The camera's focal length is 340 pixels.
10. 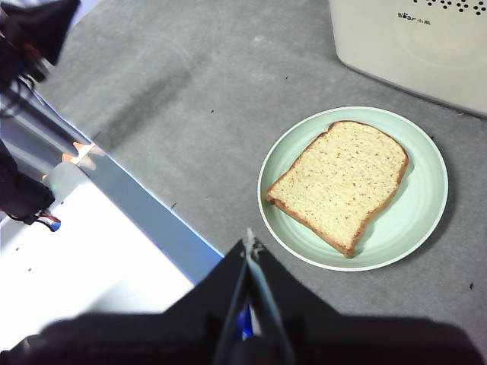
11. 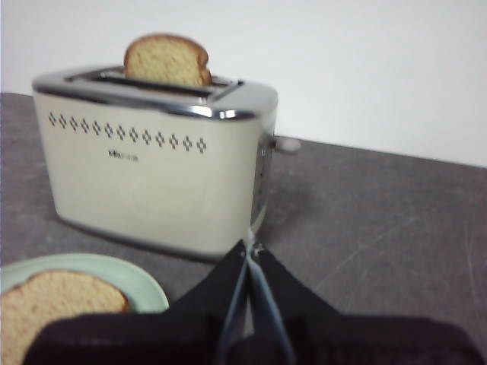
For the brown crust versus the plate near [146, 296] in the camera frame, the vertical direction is up.
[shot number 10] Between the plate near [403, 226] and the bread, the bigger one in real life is the plate.
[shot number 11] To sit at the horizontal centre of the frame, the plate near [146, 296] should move right.
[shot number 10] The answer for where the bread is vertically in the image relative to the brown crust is up.
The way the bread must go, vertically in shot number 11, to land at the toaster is down.
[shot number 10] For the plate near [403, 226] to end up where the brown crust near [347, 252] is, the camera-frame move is 6cm to the left, 3cm down and 1cm back.
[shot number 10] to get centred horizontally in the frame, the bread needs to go left.
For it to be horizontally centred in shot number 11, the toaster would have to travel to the right.
